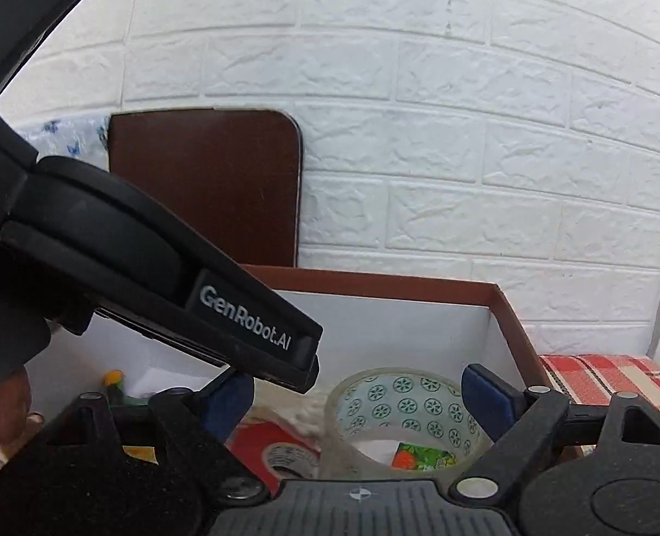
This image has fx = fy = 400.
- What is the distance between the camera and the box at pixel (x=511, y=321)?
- 22cm
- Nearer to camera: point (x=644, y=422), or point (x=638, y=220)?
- Point (x=644, y=422)
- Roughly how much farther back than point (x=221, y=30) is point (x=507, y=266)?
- 5cm
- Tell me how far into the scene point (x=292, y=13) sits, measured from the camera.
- 35cm
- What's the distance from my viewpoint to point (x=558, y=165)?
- 38cm
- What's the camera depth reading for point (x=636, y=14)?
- 31cm
